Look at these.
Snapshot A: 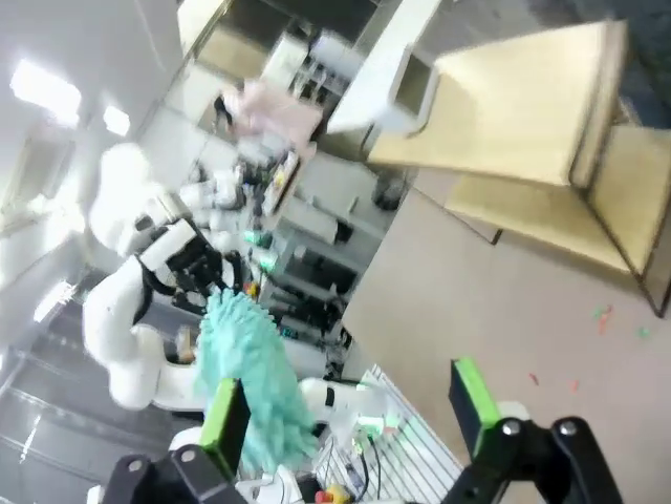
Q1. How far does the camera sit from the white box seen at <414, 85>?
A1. Approximately 0.47 m

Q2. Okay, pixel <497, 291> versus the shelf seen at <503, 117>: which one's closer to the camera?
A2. The shelf seen at <503, 117>

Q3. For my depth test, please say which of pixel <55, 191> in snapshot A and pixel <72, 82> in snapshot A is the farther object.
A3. Pixel <55, 191> in snapshot A

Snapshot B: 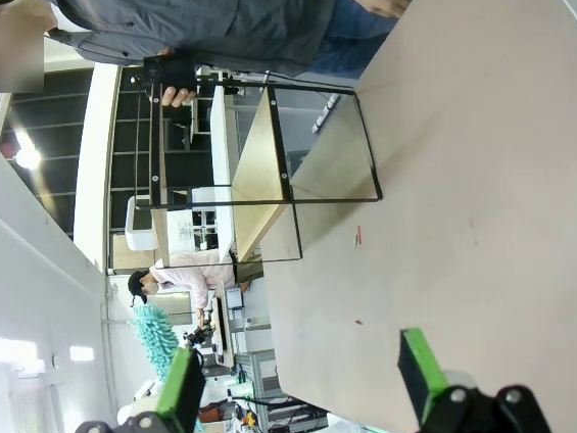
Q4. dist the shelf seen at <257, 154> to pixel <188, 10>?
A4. Approximately 0.30 m

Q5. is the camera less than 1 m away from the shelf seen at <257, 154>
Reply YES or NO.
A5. YES

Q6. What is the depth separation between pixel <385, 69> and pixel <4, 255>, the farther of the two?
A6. Approximately 1.69 m

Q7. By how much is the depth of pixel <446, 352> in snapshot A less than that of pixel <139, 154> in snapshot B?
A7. 5.00 m

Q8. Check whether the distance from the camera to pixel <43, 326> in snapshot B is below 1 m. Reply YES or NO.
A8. NO

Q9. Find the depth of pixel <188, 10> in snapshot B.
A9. Approximately 0.57 m

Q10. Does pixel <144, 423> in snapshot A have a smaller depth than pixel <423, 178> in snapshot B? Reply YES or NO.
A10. NO

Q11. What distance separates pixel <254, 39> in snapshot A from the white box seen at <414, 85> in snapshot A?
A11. Approximately 5.18 m

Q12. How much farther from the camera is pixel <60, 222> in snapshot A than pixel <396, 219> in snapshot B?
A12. 2.51 m

